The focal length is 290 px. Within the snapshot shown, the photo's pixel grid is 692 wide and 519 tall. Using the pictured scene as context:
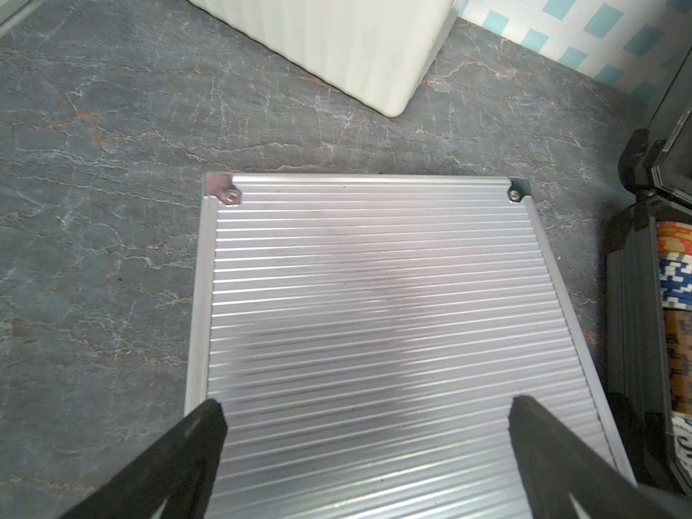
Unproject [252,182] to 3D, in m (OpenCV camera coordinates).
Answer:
(-0.051, -0.040, 0.163)

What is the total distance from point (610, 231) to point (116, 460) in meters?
0.402

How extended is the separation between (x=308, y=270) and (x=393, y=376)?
0.065 meters

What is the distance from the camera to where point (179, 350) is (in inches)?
7.39

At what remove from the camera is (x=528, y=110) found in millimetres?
315

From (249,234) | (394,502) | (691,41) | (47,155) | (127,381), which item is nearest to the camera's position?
(394,502)

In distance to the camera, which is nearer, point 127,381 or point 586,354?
point 586,354

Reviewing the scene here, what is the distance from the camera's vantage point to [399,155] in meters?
0.263

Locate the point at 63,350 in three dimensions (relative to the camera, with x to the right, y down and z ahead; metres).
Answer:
(-0.161, 0.049, 0.180)

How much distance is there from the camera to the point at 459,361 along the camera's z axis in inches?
5.83

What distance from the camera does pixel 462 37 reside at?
1.102 feet

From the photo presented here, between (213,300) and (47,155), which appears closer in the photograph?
(213,300)

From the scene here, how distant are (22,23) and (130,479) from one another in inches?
13.84

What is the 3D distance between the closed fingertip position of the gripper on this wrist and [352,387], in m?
0.042

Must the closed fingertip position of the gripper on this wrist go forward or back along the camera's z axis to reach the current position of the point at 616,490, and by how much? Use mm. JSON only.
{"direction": "back", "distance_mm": 40}

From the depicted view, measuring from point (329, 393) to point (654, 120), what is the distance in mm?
364

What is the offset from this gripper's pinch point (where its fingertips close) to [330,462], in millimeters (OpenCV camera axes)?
(-13, 33, 30)

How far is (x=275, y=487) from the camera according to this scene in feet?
0.394

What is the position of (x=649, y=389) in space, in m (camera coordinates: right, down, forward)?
(0.206, 0.083, 0.184)

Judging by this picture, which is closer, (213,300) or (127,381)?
(213,300)

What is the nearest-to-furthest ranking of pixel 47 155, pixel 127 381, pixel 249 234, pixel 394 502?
pixel 394 502, pixel 249 234, pixel 127 381, pixel 47 155

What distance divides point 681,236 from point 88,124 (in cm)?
47.0

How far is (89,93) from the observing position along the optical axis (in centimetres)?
23.4

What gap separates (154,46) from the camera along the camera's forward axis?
10.16 inches

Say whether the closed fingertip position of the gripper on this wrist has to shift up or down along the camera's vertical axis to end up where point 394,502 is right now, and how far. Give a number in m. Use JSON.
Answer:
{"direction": "down", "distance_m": 0.049}

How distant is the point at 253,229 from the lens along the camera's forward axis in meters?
0.155

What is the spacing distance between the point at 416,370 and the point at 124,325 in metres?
0.176
